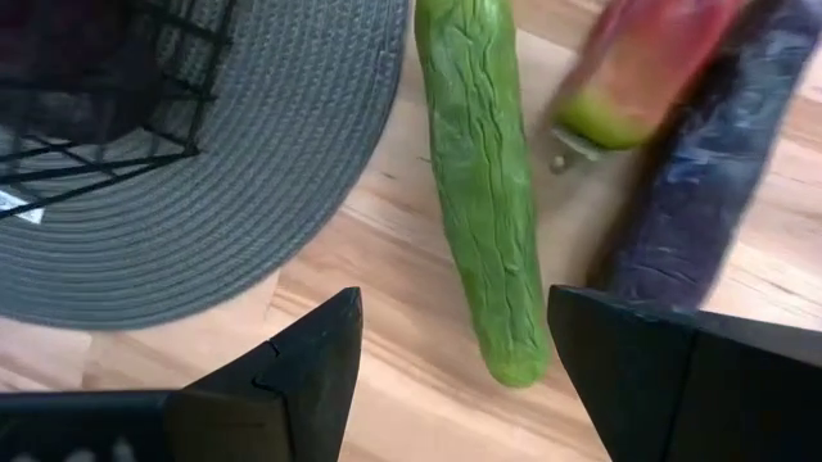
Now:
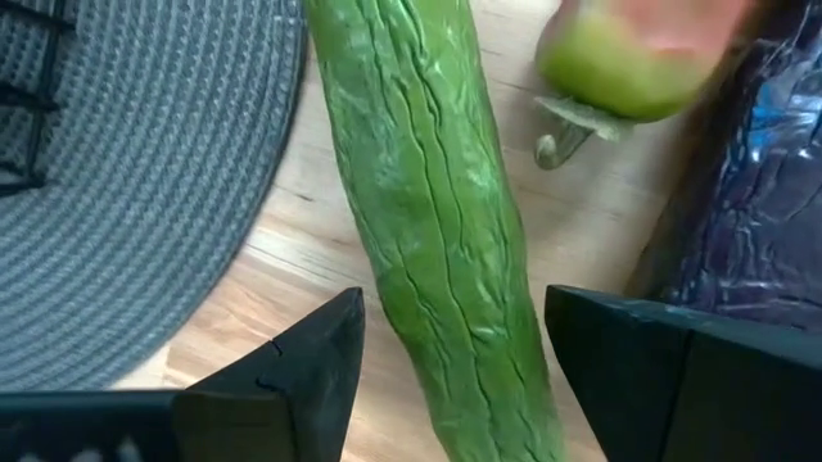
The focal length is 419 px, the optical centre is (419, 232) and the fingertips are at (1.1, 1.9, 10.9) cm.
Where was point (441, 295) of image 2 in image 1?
[489, 245]
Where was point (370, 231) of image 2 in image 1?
[450, 205]
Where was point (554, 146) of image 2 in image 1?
[562, 163]
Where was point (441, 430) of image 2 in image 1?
[478, 327]
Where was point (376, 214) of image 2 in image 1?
[455, 196]
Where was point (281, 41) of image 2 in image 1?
[383, 68]
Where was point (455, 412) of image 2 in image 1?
[489, 316]
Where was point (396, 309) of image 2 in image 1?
[460, 253]
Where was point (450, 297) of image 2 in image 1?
[494, 246]
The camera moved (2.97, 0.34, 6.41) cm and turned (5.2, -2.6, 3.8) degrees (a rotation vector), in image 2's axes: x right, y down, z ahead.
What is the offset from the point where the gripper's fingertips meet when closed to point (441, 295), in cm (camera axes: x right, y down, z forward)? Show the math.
In image 1: (489, 245)
Lens distortion: small
Corrected for the turn = (489, 245) rotated by (-5.2, 2.6, -3.8) degrees = (511, 278)
Parallax in x = 511 - 441 = 70 px
Pixels from centre = 511 - 419 = 92 px
Depth = (focal length * move right - pixels from centre * move ahead) / parallax = (419 * 2.97 - 92 * 6.41) / 70 = (1244.43 - 589.72) / 70 = 654.71 / 70 = 9.4 cm
Right of the camera = (x - centre x) * depth / focal length = (441 - 419) * 9.4 / 419 = 0.5 cm
Down from the camera = (y - centre y) * depth / focal length = (295 - 232) * 9.4 / 419 = 1.4 cm
From the fingertips = (right, down, depth) - fingertips = (0.5, 1.4, 9.4) - (1.1, 1.9, 10.9) = (-0.6, -0.5, -1.5) cm
Between the fingers? yes
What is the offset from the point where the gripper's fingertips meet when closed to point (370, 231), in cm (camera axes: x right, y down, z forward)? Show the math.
In image 1: (450, 205)
Lens distortion: small
Corrected for the turn = (450, 205) rotated by (-5.2, 2.6, -3.8) degrees = (469, 240)
Parallax in x = 469 - 370 = 99 px
Pixels from centre = 469 - 419 = 50 px
Depth = (focal length * move right - pixels from centre * move ahead) / parallax = (419 * 2.97 - 50 * 6.41) / 99 = (1244.43 - 320.5) / 99 = 923.93 / 99 = 9.3 cm
Right of the camera = (x - centre x) * depth / focal length = (370 - 419) * 9.3 / 419 = -1.1 cm
Down from the camera = (y - centre y) * depth / focal length = (231 - 232) * 9.3 / 419 = 0.0 cm
From the fingertips = (right, down, depth) - fingertips = (-1.1, 0.0, 9.3) - (1.1, 1.9, 10.9) = (-2.2, -1.9, -1.6) cm
Between the fingers? no
